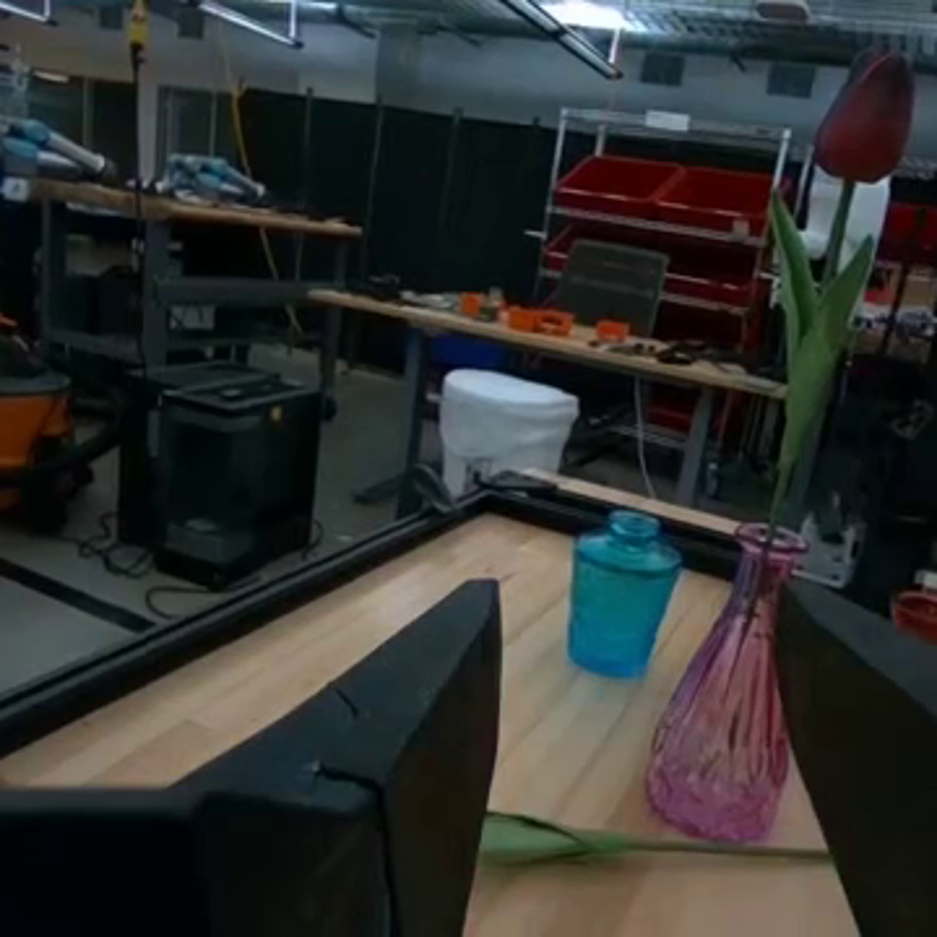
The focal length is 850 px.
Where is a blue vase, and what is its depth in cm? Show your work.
Pixel: (623, 597)
Edge pixels: (617, 678), (631, 512)
Apparent span = √((631 - 617)² + (678 - 512)²) = 167 px
Actual span ≈ 10.6 cm
Distance from the camera = focal length · actual span / apparent span = 850 · 10.6 / 167 = 54.0 cm
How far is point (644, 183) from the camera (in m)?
3.702
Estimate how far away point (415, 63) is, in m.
4.949
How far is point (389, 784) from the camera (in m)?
0.061
